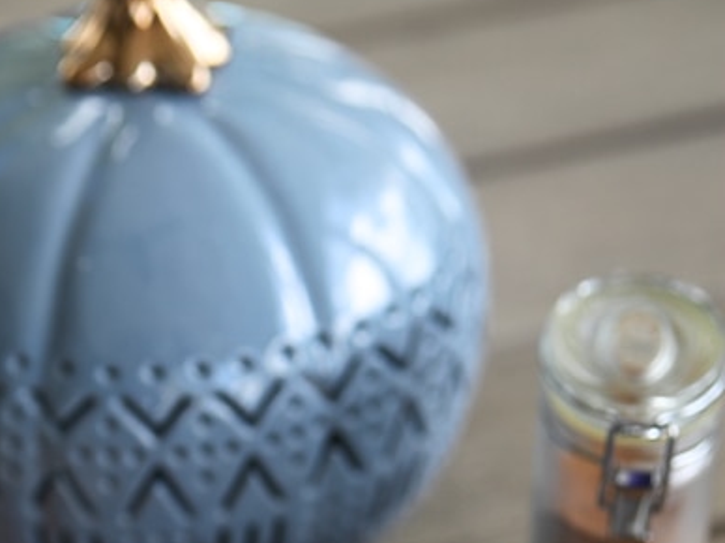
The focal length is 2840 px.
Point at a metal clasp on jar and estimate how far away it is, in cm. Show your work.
Position in the image: (636, 476)
Edge pixels: (624, 538), (643, 425)
Size in the image = √((643 - 624)² + (538 - 425)²) = 115 px
True size ≈ 2.7 cm
Distance from the camera = focal length · true size / size in the image = 2840 · 2.7 / 115 = 66.7 cm
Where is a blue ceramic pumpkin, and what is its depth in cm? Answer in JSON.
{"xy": [145, 300], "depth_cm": 68.5}
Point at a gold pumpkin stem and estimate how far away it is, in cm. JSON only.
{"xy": [139, 2], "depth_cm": 70.0}
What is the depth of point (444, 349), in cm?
71.7
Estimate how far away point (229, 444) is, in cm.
69.7
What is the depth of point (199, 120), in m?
0.698
